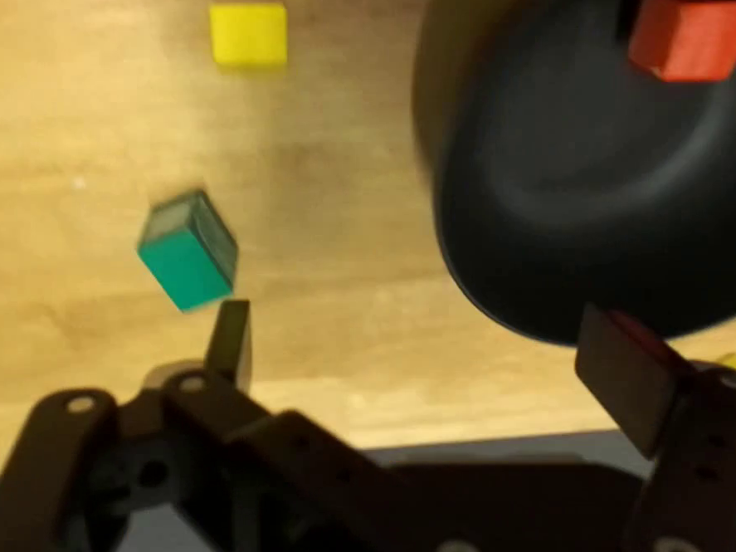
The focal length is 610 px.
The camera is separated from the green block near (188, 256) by 25.2 centimeters.
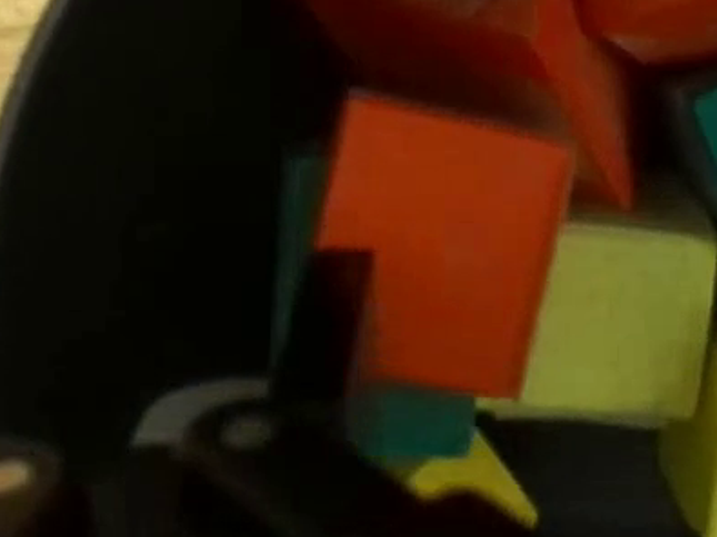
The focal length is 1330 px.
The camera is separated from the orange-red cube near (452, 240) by 16.0 centimeters.
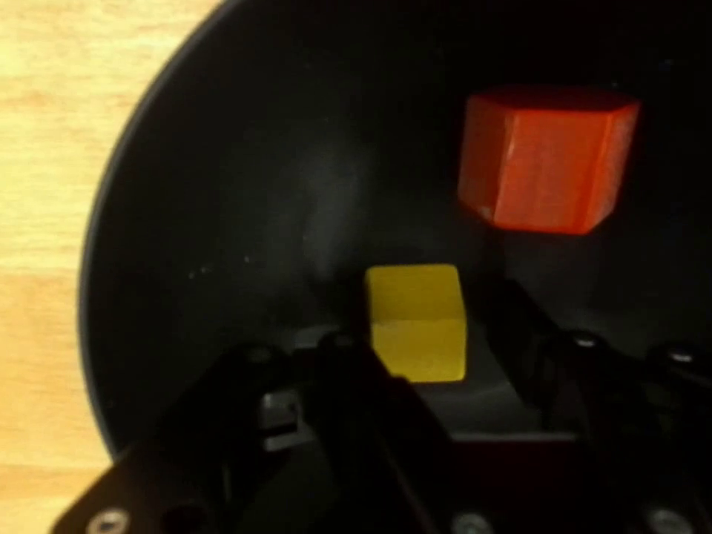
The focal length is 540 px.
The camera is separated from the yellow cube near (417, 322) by 14.1 centimeters.
